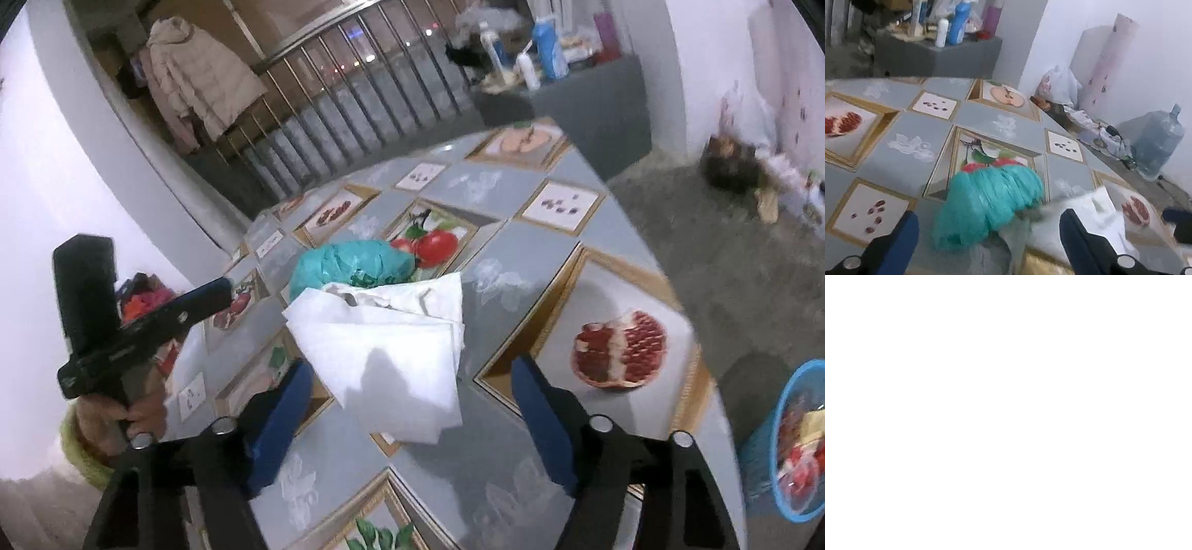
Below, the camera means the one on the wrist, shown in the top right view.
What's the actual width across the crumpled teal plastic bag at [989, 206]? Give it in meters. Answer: ~0.052 m
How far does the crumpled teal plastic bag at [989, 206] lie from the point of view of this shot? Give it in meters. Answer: ~0.182 m
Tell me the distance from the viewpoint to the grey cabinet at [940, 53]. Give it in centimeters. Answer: ~82.4 cm
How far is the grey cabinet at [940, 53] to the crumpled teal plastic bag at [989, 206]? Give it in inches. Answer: ~30.4 in
